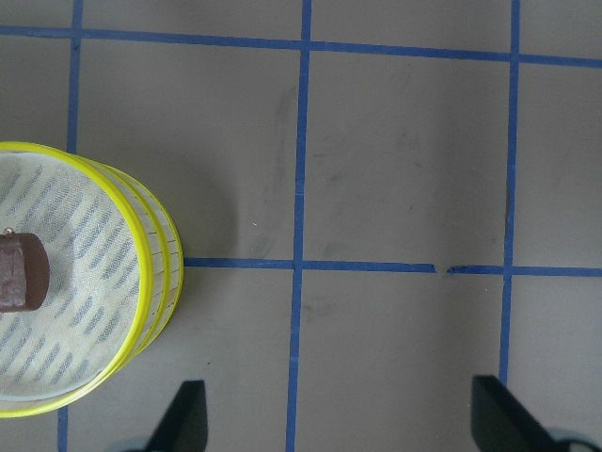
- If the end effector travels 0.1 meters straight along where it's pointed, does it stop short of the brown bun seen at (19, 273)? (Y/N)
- Y
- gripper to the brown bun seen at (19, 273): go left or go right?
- left
